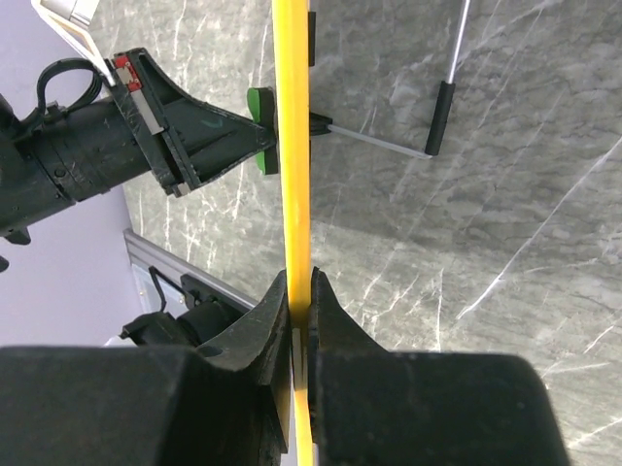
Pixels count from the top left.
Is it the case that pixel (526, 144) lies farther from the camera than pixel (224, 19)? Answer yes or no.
no
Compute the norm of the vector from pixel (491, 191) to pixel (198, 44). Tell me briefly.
It's about 342 mm.
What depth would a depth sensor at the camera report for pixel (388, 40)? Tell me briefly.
About 285 mm from the camera.
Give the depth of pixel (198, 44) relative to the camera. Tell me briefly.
About 417 mm.
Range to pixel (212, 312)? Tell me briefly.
Roughly 556 mm.
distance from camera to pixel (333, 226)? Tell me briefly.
Around 387 mm.
